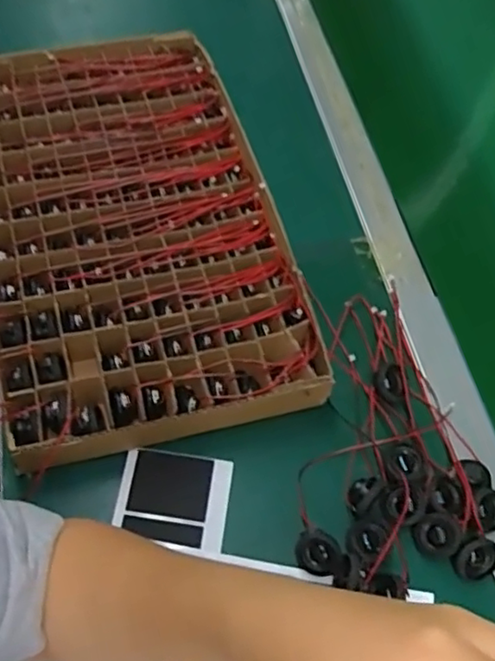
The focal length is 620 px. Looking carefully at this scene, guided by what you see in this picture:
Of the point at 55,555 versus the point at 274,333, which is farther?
the point at 274,333

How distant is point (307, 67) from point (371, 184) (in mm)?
198

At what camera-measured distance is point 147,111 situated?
63.8 cm

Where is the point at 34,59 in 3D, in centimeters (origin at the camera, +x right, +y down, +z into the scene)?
(-22.1, -27.6, 67.0)

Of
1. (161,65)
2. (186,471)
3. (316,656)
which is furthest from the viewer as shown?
(161,65)

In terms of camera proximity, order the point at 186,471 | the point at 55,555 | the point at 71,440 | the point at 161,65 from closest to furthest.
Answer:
the point at 55,555 < the point at 71,440 < the point at 186,471 < the point at 161,65

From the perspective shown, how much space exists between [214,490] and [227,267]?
0.615ft

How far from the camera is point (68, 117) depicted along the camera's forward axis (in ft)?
2.051

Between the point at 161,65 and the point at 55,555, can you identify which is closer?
the point at 55,555

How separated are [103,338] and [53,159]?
0.206 metres

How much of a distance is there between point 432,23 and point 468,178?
49.6 centimetres

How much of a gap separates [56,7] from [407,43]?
1047mm

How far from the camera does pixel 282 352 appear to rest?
48.6 cm

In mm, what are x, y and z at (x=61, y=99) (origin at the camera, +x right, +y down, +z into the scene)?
(-186, -225, 641)

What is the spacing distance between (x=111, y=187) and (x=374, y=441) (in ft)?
1.057

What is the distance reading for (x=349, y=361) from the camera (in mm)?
536

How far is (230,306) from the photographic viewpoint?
51.1 centimetres

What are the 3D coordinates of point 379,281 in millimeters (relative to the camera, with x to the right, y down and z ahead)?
(122, -43, 600)

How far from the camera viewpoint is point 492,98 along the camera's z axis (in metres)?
1.258

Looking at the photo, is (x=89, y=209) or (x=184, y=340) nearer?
(x=184, y=340)

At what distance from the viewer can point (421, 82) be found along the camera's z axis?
170.5cm

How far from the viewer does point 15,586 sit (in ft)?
0.994

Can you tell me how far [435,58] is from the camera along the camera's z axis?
1.670 m
